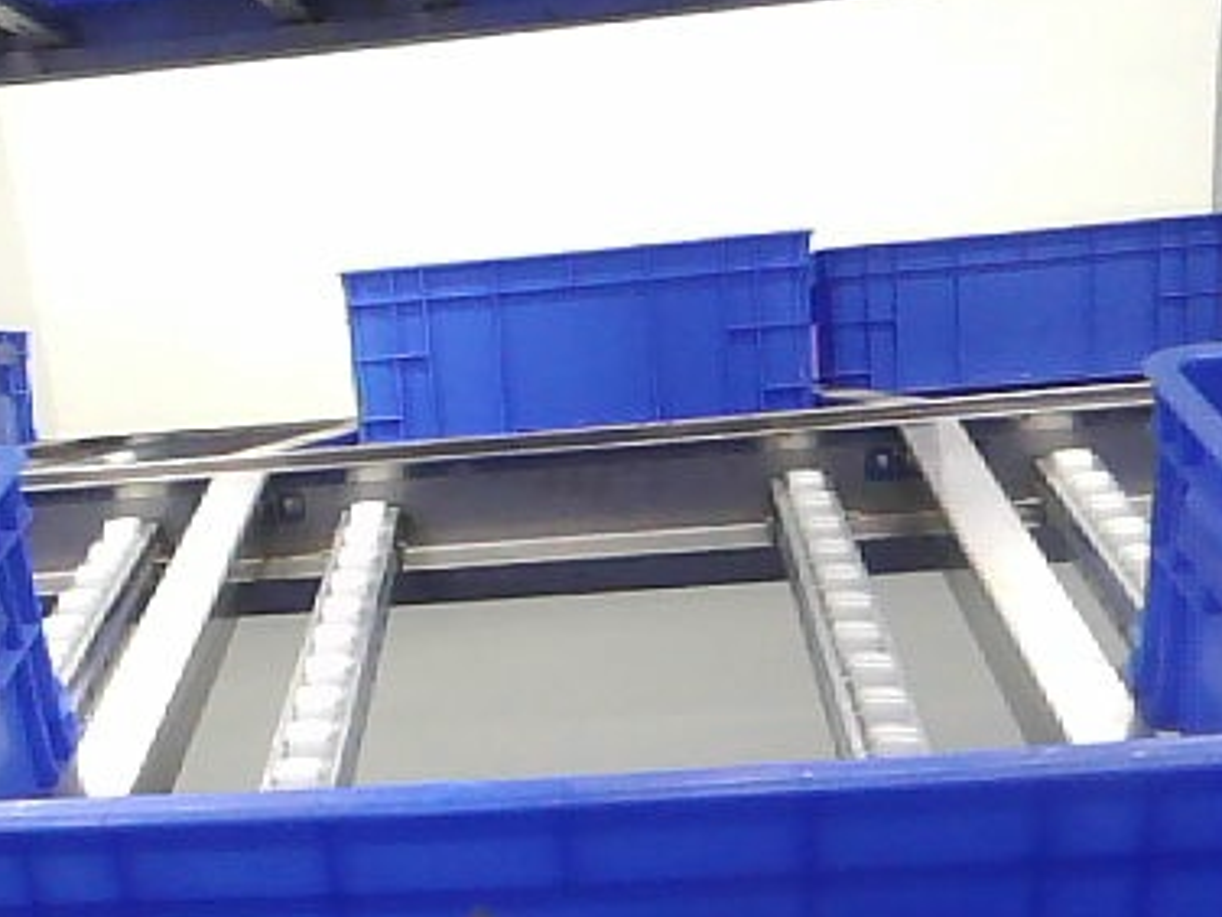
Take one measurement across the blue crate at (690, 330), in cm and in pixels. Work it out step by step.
Actual size ≈ 42.6 cm
Opposite edges: (355, 361), (808, 319)
Size in the image = √((808 - 355)² + (361 - 319)²) = 455 px
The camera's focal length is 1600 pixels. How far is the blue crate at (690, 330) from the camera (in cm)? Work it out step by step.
Distance = focal length × actual size / size in the image = 1600 × 42.6 / 455 = 149.8 cm
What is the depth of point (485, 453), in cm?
114.6
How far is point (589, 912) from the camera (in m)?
0.476
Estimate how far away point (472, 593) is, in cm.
114.1
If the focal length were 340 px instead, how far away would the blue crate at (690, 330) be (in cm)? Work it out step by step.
Distance = focal length × actual size / size in the image = 340 × 42.6 / 455 = 31.8 cm
